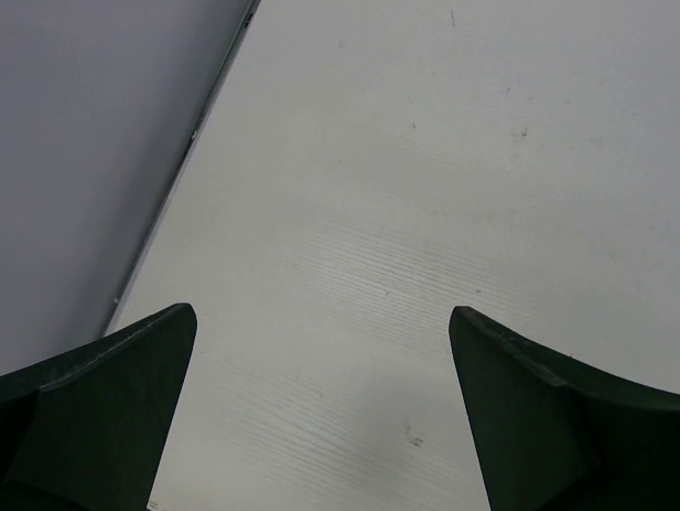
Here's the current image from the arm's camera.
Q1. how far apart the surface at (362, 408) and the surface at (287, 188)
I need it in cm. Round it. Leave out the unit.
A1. 20

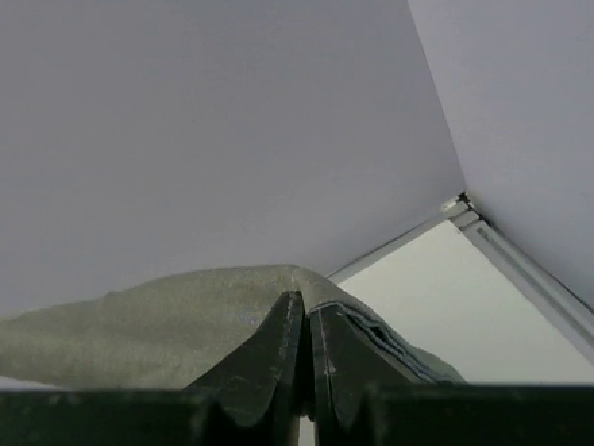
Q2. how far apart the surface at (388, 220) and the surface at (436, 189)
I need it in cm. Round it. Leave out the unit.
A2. 9

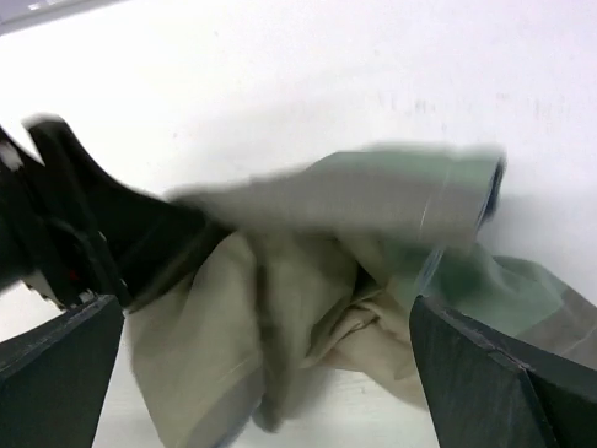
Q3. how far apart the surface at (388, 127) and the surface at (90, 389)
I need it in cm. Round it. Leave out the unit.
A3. 36

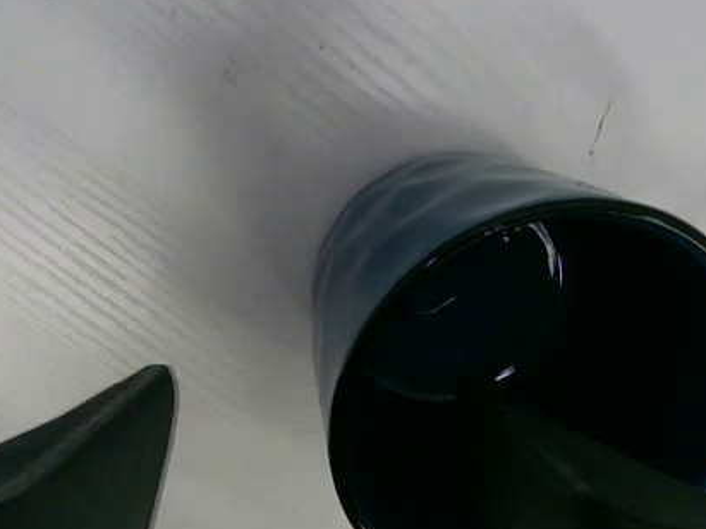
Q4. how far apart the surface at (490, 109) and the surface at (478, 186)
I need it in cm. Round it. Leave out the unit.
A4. 5

